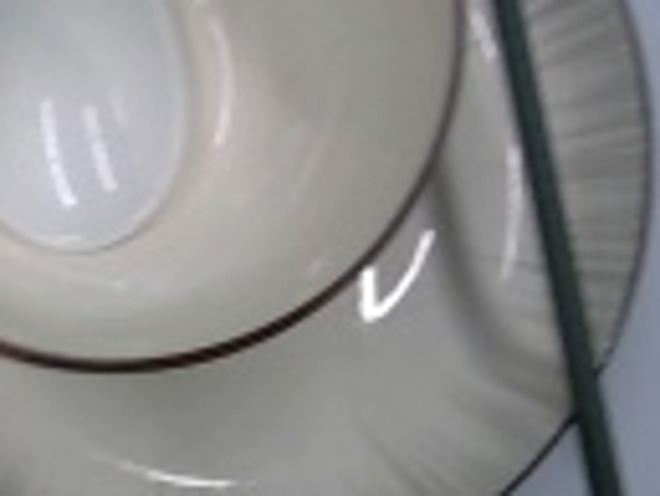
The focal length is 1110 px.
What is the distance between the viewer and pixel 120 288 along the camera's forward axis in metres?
0.211

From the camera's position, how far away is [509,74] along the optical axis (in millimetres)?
249

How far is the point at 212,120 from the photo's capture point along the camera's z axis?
22.6 centimetres

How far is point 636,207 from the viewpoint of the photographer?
247mm

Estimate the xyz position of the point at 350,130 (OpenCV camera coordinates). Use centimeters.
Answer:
(0.3, -2.1, 21.0)

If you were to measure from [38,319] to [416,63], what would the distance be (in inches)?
3.07

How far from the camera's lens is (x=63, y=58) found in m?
0.207

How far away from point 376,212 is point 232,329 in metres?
0.031

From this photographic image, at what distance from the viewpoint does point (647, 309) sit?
279mm

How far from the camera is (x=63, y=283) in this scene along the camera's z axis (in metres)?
0.210

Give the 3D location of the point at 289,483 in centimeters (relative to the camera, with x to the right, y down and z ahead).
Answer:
(-0.9, 5.1, 23.9)

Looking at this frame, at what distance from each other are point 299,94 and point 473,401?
0.078 m

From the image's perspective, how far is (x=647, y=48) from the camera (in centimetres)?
28.2

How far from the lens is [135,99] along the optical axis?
0.213 meters

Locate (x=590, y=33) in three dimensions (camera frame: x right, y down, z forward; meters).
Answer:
(0.053, -0.044, 0.248)
